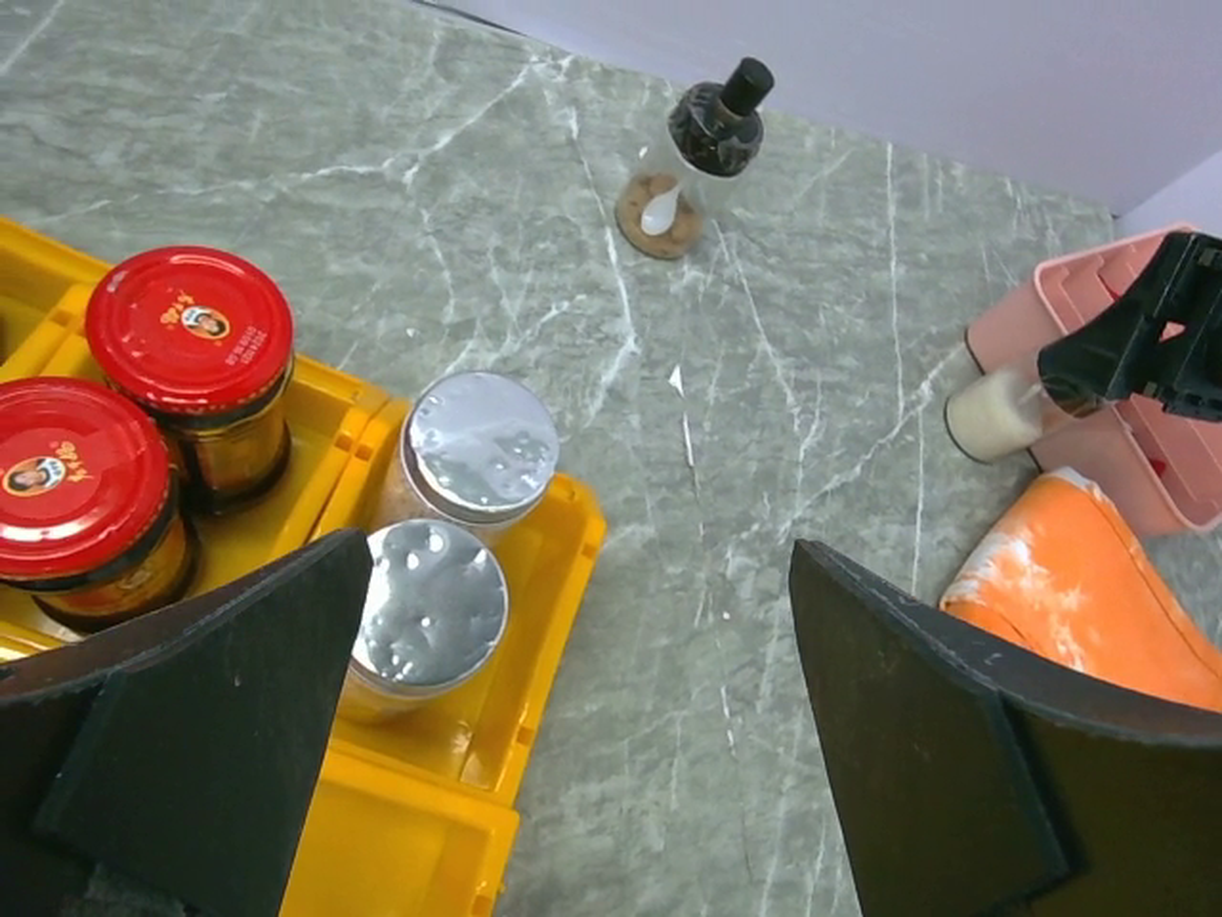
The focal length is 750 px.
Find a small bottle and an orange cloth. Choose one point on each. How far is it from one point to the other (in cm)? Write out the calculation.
Small bottle: at (684, 176), depth ≈ 48.2 cm
Orange cloth: at (1062, 583), depth ≈ 52.9 cm
Difference in the image plane ≈ 38.6 cm
Depth difference = 52.9 - 48.2 = 4.7 cm
Total distance = √(difference in the image plane² + depth difference²) = √(38.6² + 4.7²) = 38.9 cm
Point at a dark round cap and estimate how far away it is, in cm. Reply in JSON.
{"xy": [749, 85], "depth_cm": 43.9}
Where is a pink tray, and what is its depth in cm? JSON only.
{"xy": [1152, 459], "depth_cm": 59.0}
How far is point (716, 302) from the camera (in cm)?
55.5
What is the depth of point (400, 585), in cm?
24.4
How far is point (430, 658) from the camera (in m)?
0.240
